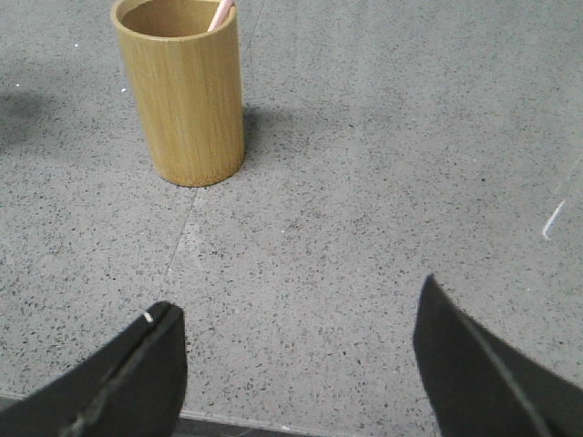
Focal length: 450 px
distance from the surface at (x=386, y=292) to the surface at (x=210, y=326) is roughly 12.1 centimeters
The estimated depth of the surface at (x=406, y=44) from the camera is 52.8 centimeters.
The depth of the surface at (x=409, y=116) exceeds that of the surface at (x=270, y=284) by 12.7 centimeters.
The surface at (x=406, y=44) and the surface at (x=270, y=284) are 35.9 centimeters apart.
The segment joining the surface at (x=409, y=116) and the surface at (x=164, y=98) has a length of 24.3 centimeters.
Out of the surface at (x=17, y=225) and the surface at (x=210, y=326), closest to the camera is the surface at (x=210, y=326).
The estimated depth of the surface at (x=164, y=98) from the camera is 30.5 centimeters.
